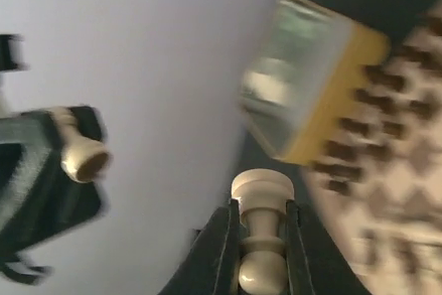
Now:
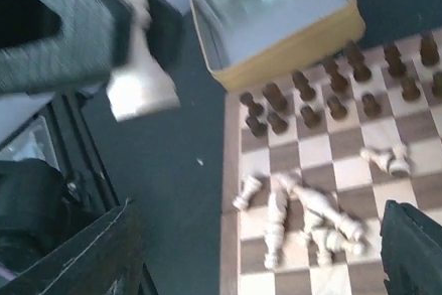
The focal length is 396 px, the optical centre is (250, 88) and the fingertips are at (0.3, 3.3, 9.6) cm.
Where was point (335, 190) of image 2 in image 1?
[441, 210]
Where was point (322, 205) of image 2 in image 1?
[432, 233]
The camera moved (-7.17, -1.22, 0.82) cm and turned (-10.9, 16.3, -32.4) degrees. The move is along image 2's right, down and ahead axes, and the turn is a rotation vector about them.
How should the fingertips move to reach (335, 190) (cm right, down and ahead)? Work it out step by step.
In image 1: (441, 210)
Lens distortion: small
Corrected for the turn = (441, 210) rotated by (10.9, -16.3, 32.4) degrees = (252, 173)
Parallax in x = 252 - 335 = -83 px
Pixels from centre = 252 - 250 = 2 px
Depth = (focal length × move right - pixels from centre × move ahead) / parallax = (396 × (-7.17) - 2 × 0.82) / (-83) = (-2839.32 - 1.64) / (-83) = -2840.96 / (-83) = 34.2 cm
Right of the camera = (x - centre x) × depth / focal length = (335 - 250) × 34.2 / 396 = 7.3 cm
Down from the camera = (y - centre y) × depth / focal length = (190 - 88) × 34.2 / 396 = 8.8 cm
Offset = (right, down, depth) - fingertips = (7.3, 8.8, 34.2) - (0.3, 3.3, 9.6) = (7.0, 5.5, 24.6) cm
Between the fingers? no
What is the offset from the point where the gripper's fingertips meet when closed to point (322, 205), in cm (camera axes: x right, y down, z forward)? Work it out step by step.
In image 1: (432, 233)
Lens distortion: small
Corrected for the turn = (432, 233) rotated by (10.9, -16.3, 32.4) degrees = (235, 186)
Parallax in x = 235 - 322 = -87 px
Pixels from centre = 235 - 250 = -15 px
Depth = (focal length × move right - pixels from centre × move ahead) / parallax = (396 × (-7.17) - (-15) × 0.82) / (-87) = (-2839.32 - (-12.3)) / (-87) = -2827.02 / (-87) = 32.5 cm
Right of the camera = (x - centre x) × depth / focal length = (322 - 250) × 32.5 / 396 = 5.9 cm
Down from the camera = (y - centre y) × depth / focal length = (205 - 88) × 32.5 / 396 = 9.6 cm
Offset = (right, down, depth) - fingertips = (5.9, 9.6, 32.5) - (0.3, 3.3, 9.6) = (5.6, 6.3, 22.9) cm
Between the fingers? no
